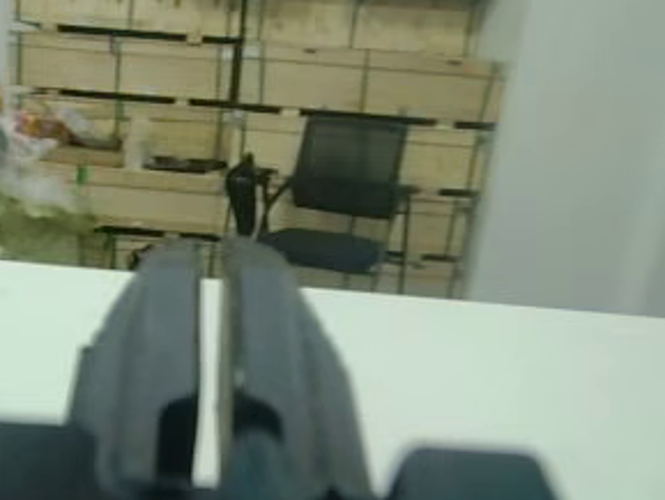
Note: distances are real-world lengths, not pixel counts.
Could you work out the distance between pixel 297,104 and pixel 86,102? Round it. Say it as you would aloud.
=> seventy-six centimetres
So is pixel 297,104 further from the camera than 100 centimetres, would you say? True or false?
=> true
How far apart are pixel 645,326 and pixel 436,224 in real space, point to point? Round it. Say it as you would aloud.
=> one hundred eighty-two centimetres
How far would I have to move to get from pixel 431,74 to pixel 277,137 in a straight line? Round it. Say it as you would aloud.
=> fifty-four centimetres
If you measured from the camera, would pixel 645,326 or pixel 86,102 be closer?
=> pixel 645,326
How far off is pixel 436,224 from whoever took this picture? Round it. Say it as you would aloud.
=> two hundred forty-four centimetres
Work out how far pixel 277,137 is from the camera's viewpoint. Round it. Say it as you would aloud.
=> two hundred forty-one centimetres
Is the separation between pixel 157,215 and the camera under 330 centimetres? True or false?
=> true
